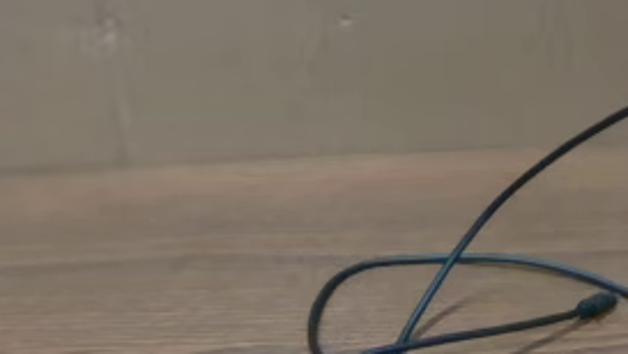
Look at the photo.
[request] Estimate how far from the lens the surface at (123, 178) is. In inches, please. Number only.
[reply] 23.9
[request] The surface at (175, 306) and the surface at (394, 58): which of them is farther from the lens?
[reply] surface at (394, 58)
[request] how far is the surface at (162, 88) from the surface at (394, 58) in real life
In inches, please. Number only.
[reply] 7.4
